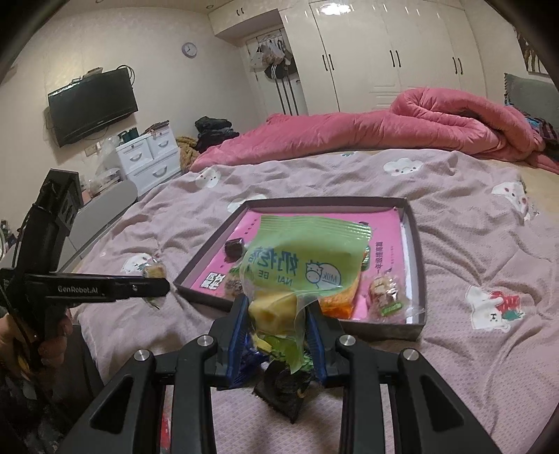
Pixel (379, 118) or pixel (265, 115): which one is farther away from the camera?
pixel (265, 115)
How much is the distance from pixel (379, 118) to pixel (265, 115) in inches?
121
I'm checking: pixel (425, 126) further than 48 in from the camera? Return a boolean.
false
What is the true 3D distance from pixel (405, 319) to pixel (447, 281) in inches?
4
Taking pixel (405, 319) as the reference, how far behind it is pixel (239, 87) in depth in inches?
95
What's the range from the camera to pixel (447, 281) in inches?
7
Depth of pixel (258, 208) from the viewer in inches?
17
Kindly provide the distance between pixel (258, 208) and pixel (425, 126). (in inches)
26
